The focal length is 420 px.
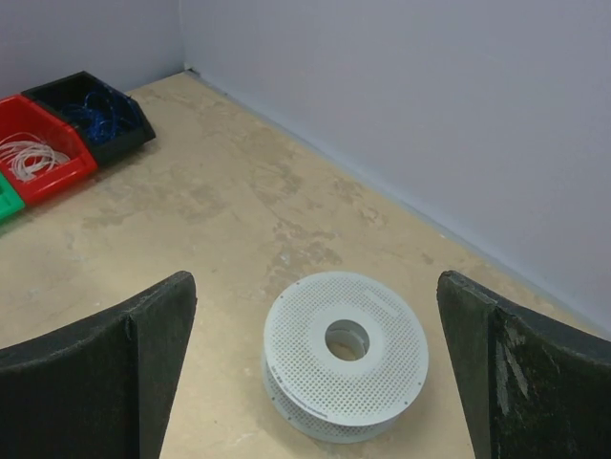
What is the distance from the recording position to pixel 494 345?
101 mm

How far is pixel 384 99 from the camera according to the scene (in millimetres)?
718

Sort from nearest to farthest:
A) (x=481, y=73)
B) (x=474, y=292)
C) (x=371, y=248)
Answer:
(x=474, y=292), (x=481, y=73), (x=371, y=248)

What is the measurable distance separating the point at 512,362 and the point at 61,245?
25.65 inches

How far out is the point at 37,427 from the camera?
0.223 feet

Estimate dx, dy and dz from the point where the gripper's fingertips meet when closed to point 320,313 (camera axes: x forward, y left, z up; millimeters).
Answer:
(362, -15, -86)

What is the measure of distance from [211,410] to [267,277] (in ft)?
0.66

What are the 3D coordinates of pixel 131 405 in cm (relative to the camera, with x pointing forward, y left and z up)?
(9.9, 4.2, -4.2)

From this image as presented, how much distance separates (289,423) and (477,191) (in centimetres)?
47.3

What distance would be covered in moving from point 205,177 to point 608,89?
2.010ft

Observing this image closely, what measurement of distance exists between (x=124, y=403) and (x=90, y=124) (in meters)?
0.79

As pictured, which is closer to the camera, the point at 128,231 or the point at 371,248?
the point at 128,231

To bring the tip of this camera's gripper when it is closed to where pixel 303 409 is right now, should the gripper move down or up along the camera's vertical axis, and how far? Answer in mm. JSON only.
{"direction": "down", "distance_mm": 171}

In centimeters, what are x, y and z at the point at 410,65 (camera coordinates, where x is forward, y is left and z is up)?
(65.7, -16.7, 26.1)

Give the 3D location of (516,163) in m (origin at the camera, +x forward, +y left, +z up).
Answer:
(0.624, -0.325, 0.100)

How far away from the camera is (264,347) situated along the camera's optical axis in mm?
472

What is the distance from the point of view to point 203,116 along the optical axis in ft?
2.85

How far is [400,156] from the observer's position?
0.75 m

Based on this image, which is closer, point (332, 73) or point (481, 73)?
point (481, 73)

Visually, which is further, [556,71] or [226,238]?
[226,238]

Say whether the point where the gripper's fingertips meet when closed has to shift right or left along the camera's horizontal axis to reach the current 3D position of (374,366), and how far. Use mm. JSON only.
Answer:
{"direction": "right", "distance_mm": 76}

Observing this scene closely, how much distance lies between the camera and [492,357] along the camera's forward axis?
102 millimetres

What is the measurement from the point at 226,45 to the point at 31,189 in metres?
0.49

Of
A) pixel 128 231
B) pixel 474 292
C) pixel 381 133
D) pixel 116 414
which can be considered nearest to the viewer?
pixel 116 414

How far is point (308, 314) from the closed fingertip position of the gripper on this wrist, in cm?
36.9

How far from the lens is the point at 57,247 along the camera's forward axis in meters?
0.60

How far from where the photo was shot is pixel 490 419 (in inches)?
4.07
